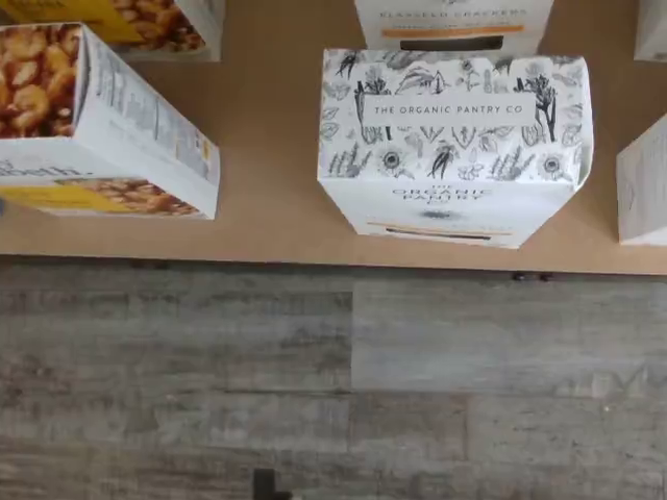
Check which of point 113,90 and point 422,388 is farther from the camera.
a. point 422,388 b. point 113,90
Answer:
a
Depth to point 459,351, please.
a. 52.6 cm b. 109.6 cm
Answer:
a
Estimate the camera's range to point 82,21.
a. 44.1 cm b. 67.7 cm
Answer:
a
How far is point 130,183 from me, looking through this camera?
a. 17.3 cm b. 37.6 cm
Answer:
b
Tell me how far into the scene point 213,186 sits, measured from the camera.
a. 47.7 cm b. 20.9 cm c. 31.6 cm
Answer:
a
How far from the camera would you say point 83,231 is?
a. 102.1 cm b. 50.4 cm
Answer:
b
Roughly how far is point 82,21 from point 422,388 in the actual scene?
a. 37.8 cm b. 23.8 cm
Answer:
a
